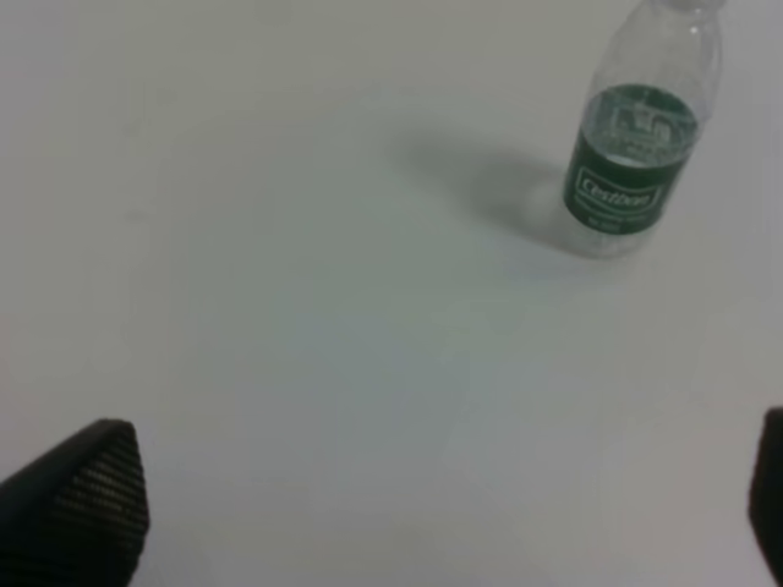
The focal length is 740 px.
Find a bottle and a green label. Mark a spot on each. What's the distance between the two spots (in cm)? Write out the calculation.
Bottle: at (651, 98), depth: about 34.1 cm
Green label: at (620, 180), depth: about 37.4 cm
Difference across the image: about 3.2 cm
Depth difference = 37.4 - 34.1 = 3.3 cm
Distance = sqrt(difference across the image^2 + depth difference^2) = sqrt(3.2^2 + 3.3^2) = 4.6 cm
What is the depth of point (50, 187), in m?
0.452
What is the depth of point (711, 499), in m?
0.342
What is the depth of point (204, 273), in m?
0.416
